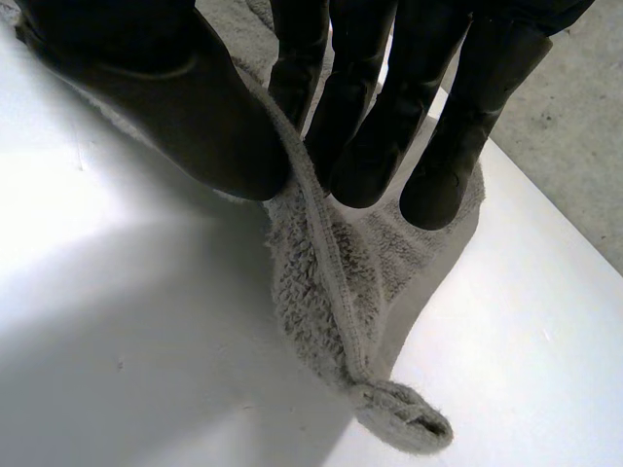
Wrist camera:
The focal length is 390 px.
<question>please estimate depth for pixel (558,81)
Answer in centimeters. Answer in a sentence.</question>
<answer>Seen from the camera, pixel (558,81) lies at a depth of 55.7 cm.</answer>
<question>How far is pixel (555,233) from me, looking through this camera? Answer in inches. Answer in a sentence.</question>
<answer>The z-distance from the camera to pixel (555,233) is 20.7 in.</answer>
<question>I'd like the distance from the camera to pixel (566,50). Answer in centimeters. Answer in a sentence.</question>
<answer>Along the camera's viewing axis, pixel (566,50) is 54.3 cm out.</answer>
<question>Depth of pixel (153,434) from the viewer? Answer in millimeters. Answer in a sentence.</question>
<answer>Along the camera's viewing axis, pixel (153,434) is 127 mm out.</answer>
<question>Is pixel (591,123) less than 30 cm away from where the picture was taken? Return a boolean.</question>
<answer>False</answer>
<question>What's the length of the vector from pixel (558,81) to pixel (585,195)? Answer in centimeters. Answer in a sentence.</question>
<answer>The real-world distance between pixel (558,81) and pixel (585,195) is approximately 17.4 cm.</answer>
